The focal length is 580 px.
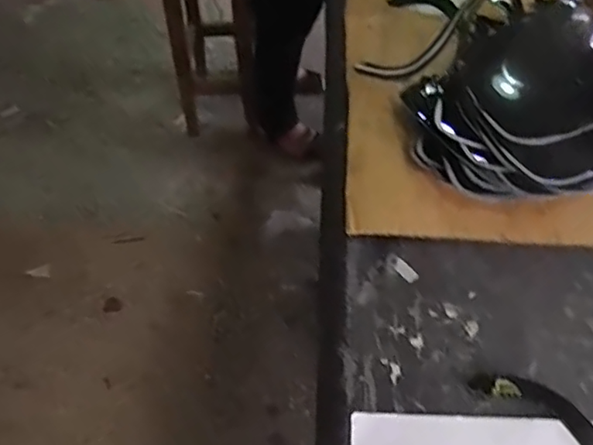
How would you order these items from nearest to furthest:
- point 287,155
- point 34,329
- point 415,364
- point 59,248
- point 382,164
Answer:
point 415,364
point 382,164
point 34,329
point 59,248
point 287,155

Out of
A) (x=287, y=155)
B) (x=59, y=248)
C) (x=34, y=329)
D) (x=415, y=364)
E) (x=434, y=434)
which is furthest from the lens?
(x=287, y=155)

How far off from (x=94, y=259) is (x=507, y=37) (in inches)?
48.39

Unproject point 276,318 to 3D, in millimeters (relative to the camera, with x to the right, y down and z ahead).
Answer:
(-46, 228, 1385)

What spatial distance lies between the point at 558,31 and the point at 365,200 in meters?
0.302

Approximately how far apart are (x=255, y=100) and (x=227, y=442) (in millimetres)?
1032

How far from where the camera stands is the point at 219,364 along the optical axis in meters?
1.341

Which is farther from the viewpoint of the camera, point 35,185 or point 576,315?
point 35,185

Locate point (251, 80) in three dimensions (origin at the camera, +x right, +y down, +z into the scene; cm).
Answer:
(-13.3, -42.9, 178.3)

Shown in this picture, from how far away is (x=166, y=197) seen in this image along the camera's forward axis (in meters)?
1.756

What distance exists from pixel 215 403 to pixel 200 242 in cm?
48.7

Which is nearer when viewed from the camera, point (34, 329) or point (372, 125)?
point (372, 125)

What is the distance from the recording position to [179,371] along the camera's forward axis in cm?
133.1

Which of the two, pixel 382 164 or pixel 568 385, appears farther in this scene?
pixel 382 164

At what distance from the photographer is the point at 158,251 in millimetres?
1610

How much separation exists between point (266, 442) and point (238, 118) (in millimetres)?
1019

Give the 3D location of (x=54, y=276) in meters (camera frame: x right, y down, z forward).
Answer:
(-0.627, 0.141, 1.538)

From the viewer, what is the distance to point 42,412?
4.145 feet

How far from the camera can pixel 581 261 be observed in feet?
1.697

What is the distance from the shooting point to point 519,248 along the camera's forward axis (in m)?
0.529

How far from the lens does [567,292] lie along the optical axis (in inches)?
19.41

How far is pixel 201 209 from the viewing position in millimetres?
1722

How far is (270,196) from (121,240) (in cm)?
43.0
